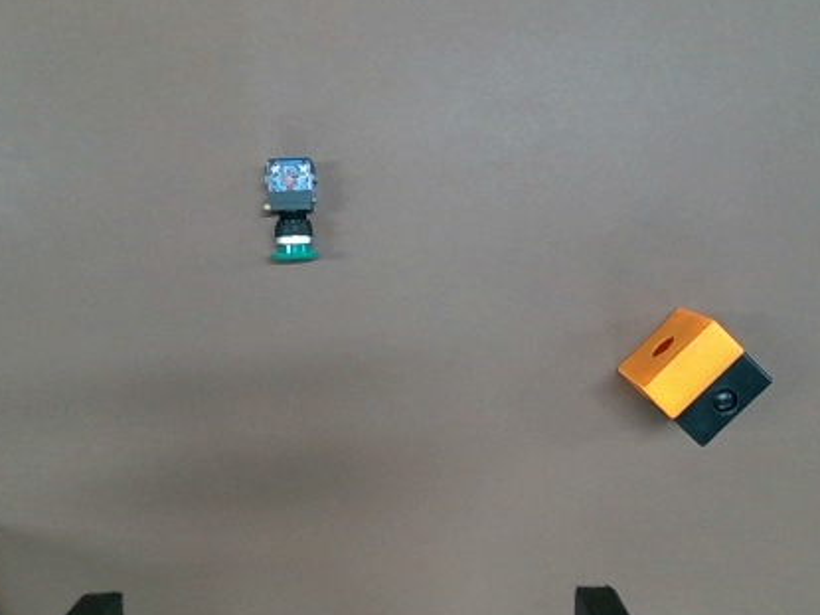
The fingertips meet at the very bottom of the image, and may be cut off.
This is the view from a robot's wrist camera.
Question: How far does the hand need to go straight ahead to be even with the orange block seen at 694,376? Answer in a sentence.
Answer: It's 38.6 centimetres.

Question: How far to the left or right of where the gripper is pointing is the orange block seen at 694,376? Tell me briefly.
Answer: Roughly 22.6 centimetres right.

